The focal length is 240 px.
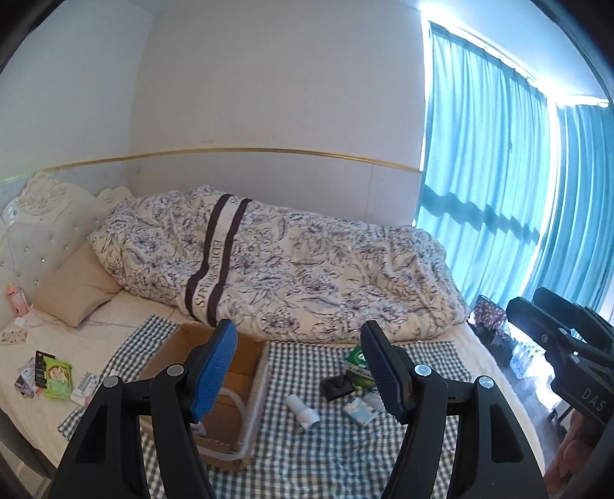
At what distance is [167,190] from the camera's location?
4.540 feet

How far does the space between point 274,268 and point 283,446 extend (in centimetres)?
64.5

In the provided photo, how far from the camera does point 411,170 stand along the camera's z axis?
1.249 metres

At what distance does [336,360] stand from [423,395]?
2.062 ft

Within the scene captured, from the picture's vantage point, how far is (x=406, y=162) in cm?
123.9

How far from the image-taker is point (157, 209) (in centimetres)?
91.7

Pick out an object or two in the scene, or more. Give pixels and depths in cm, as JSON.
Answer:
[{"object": "checked cloth", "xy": [326, 453], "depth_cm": 37.0}]

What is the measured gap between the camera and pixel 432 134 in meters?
1.179

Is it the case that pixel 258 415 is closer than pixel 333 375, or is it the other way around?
pixel 258 415

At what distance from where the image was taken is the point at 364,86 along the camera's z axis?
42.25 inches

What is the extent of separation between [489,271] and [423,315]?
1501 mm

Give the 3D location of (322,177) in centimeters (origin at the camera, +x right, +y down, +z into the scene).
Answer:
(14.6, -49.8, 131.3)

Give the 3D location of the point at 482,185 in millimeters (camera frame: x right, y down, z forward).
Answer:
(1343, -565, 1260)

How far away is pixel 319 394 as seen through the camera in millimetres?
527

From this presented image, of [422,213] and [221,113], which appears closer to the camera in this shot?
[221,113]

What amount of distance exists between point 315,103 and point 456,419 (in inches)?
61.35

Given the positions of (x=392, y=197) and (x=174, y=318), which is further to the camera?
(x=392, y=197)

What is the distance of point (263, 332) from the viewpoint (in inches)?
26.92
